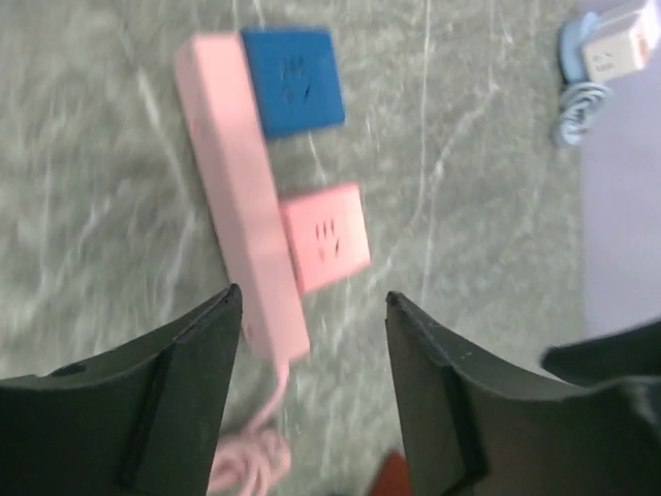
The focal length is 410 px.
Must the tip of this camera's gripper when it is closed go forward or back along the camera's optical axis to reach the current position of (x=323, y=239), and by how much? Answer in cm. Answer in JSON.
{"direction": "forward", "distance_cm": 11.0}

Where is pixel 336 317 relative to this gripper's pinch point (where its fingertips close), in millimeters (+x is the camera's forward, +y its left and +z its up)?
(201, -12, -40)

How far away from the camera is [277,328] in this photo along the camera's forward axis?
255 mm

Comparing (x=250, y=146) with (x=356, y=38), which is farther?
(x=356, y=38)

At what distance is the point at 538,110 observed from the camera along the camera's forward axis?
0.541 m

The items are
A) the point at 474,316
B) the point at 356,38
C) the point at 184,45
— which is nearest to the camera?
the point at 184,45

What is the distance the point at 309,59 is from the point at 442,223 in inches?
9.78

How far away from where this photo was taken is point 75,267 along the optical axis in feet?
0.745

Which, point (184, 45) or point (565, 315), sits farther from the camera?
point (565, 315)

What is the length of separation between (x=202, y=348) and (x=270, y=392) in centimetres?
22.9

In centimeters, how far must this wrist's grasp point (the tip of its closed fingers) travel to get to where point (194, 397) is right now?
6.0

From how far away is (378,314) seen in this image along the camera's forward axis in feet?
1.260

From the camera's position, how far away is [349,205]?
27.1cm

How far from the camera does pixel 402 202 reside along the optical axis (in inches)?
15.33

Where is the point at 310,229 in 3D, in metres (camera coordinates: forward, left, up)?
(0.253, 0.012, 0.013)

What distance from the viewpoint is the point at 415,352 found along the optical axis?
3.81 inches

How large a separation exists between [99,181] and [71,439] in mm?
210

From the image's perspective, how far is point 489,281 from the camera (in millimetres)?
501

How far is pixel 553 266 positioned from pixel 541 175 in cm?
14.6

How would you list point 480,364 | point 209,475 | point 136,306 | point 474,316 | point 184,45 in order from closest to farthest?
1. point 480,364
2. point 209,475
3. point 184,45
4. point 136,306
5. point 474,316

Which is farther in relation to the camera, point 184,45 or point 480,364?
point 184,45

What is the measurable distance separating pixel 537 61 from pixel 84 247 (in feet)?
1.863

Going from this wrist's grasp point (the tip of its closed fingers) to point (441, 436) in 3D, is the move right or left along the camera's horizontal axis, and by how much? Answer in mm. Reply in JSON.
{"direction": "right", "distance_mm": 27}

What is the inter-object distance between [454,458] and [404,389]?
1.79 inches

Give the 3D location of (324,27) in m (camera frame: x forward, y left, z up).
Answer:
(0.317, 0.003, 0.176)

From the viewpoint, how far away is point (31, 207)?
0.212 meters

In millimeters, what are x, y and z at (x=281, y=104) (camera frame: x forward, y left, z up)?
(232, 27, 84)
